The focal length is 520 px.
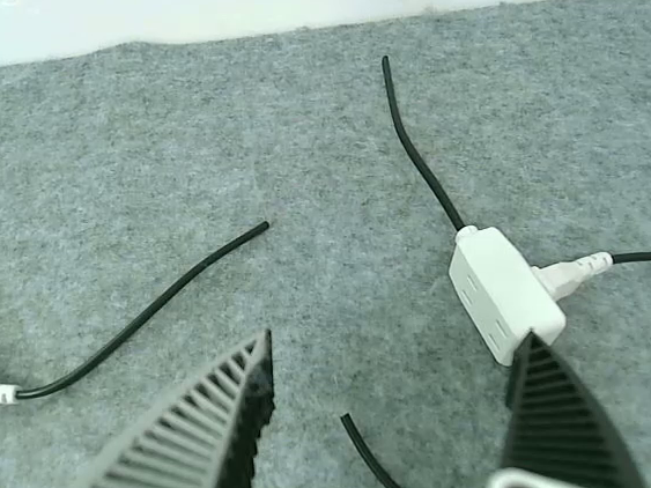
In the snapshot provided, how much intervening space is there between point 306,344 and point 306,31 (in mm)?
201

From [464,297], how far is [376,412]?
5.9 centimetres

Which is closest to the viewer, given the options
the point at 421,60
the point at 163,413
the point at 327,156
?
the point at 163,413

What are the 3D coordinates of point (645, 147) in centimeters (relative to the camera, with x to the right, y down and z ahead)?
(15.8, -4.8, 25.9)

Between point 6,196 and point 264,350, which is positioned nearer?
point 264,350

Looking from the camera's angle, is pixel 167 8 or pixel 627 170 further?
pixel 167 8

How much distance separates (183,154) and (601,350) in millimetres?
217

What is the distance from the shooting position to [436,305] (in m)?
0.222

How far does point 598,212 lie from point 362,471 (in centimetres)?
15.7

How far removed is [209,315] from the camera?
0.746ft

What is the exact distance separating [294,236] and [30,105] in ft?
0.597

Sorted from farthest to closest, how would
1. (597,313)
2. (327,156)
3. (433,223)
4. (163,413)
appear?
(327,156), (433,223), (597,313), (163,413)

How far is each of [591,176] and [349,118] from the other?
0.124 meters

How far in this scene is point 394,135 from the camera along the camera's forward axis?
27.5cm

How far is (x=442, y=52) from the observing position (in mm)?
305

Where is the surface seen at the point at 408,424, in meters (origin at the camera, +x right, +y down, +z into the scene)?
(0.032, 0.069, 0.197)

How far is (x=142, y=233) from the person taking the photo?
0.252m

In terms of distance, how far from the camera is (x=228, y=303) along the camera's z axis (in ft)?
0.753

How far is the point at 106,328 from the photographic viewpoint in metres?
0.227

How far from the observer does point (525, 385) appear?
10.5cm

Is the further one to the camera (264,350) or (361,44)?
(361,44)

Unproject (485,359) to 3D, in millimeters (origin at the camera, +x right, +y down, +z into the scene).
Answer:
(64, 46, 208)

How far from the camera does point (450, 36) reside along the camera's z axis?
312 mm
